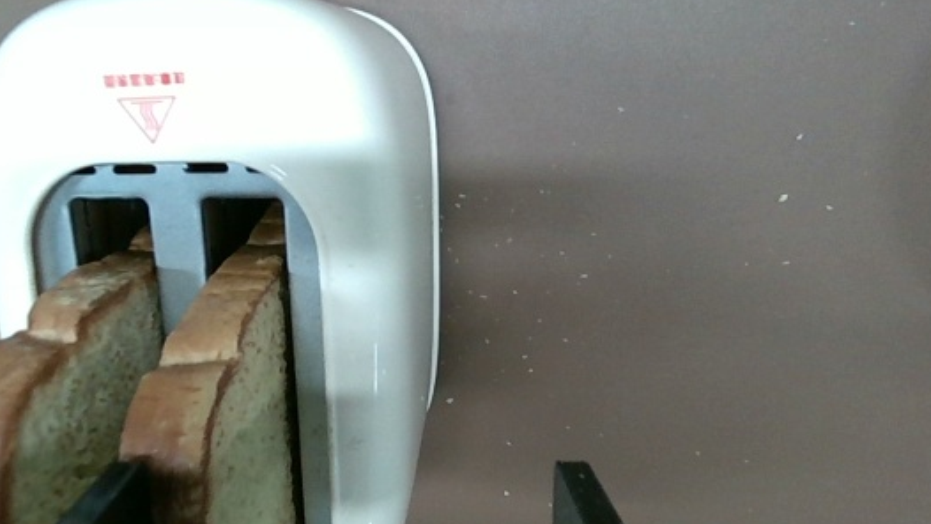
Prompt: Which way must the camera pan, right or left, for the toaster to leave the frame without ever passing the middle?
Response: right

Prompt: Suppose the image is cut down the middle and the two halves trade places. Would the toaster then sit in the left-hand half?
Response: no

